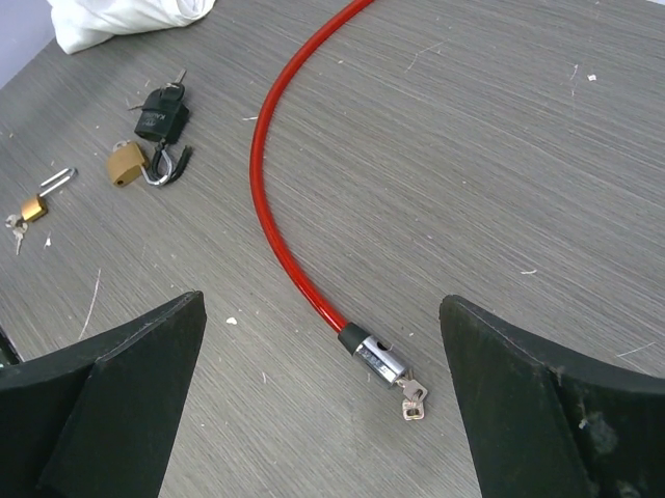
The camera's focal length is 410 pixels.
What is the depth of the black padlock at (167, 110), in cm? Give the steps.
Real size ≈ 5.9 cm
Endpoints: (145, 100), (187, 119)
Size in pixels = √((187 − 145)² + (119 − 100)²) = 46 px
Depth = focal length × real size ÷ size in pixels = 410 × 5.9 ÷ 46 = 52.6 cm
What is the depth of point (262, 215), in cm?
42.0
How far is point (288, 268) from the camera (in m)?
0.39
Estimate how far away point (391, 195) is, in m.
0.40
